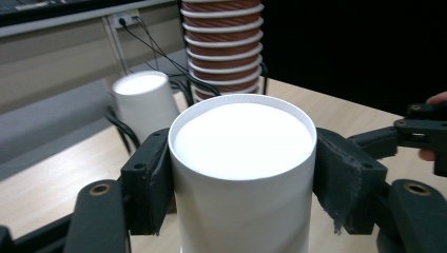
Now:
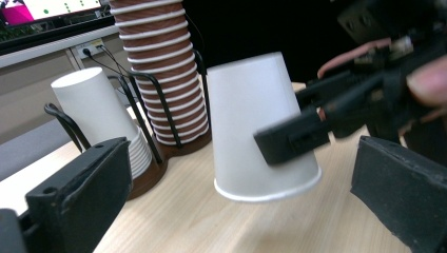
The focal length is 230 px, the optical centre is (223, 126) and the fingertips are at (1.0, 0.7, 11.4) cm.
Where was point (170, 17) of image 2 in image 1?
[249, 28]
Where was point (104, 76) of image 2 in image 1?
[169, 86]
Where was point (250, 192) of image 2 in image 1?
out of view
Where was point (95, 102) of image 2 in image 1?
[156, 113]
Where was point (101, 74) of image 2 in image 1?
[166, 84]
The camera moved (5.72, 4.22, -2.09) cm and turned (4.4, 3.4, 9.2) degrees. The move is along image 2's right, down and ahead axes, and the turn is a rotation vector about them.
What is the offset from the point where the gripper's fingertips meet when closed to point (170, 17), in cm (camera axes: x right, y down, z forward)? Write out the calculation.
Same point in image 1: (249, 28)
Lens distortion: small
With the camera's turn undone = (249, 28) rotated by (-4.4, -3.4, -9.2) degrees = (221, 47)
Shift in x = 221 − 170 = 51 px
Pixels from centre = 221 − 223 = -2 px
Depth = (focal length × move right − pixels from centre × move ahead) ÷ shift = (230 × 5.72 − (-2) × (-2.09)) ÷ 51 = (1315.6 − 4.18) ÷ 51 = 1311.42 ÷ 51 = 25.7 cm
Right of the camera ≈ -6.1 cm
Down from the camera ≈ -12.3 cm
Offset = (right, down, depth) − fingertips = (-6.1, -12.3, 25.7) − (1.0, 0.7, 11.4) = (-7.1, -13.0, 14.3) cm
Would the fingertips close on that exact spot? no
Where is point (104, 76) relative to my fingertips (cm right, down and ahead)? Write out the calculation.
Same point in image 1: (169, 86)
Lens distortion: small
With the camera's turn undone = (169, 86) rotated by (-4.4, -3.4, -9.2) degrees = (151, 114)
Shift in x = 151 − 104 = 47 px
Pixels from centre = 151 − 223 = -72 px
Depth = (focal length × move right − pixels from centre × move ahead) ÷ shift = (230 × 5.72 − (-72) × (-2.09)) ÷ 47 = (1315.6 − 150.48) ÷ 47 = 1165.12 ÷ 47 = 24.8 cm
Right of the camera = (x − centre x) × depth ÷ focal length = (104 − 223) × 24.8 ÷ 230 = -12.8 cm
Down from the camera = (y − centre y) × depth ÷ focal length = (76 − 126) × 24.8 ÷ 230 = -5.4 cm
Offset = (right, down, depth) − fingertips = (-12.8, -5.4, 24.8) − (1.0, 0.7, 11.4) = (-13.8, -6.1, 13.4) cm
Would the fingertips close on that exact spot? no
